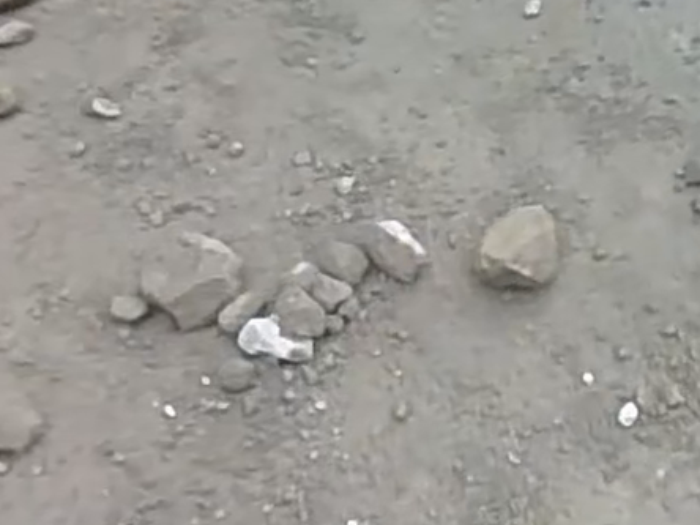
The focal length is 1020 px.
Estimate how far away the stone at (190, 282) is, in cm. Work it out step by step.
Endpoints: (156, 243), (228, 304)
Physical size ~ 11.3 cm
Size in pixels = sqrt((228 - 156)**2 + (304 - 243)**2) = 94 px
Depth = focal length * physical size / size in pixels = 1020 * 11.3 / 94 = 122.6 cm
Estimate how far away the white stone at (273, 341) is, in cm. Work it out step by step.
Endpoints: (236, 337), (314, 349)
Physical size ~ 9.1 cm
Size in pixels = sqrt((314 - 236)**2 + (349 - 337)**2) = 79 px
Depth = focal length * physical size / size in pixels = 1020 * 9.1 / 79 = 117.5 cm
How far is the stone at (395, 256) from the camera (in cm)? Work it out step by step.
Endpoints: (368, 222), (418, 278)
Physical size ~ 9.2 cm
Size in pixels = sqrt((418 - 368)**2 + (278 - 222)**2) = 75 px
Depth = focal length * physical size / size in pixels = 1020 * 9.2 / 75 = 125.1 cm
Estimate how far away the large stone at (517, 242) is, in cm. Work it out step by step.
Endpoints: (518, 206), (518, 291)
Physical size ~ 10.2 cm
Size in pixels = 291 - 206 = 85 px
Depth = focal length * physical size / size in pixels = 1020 * 10.2 / 85 = 122.4 cm
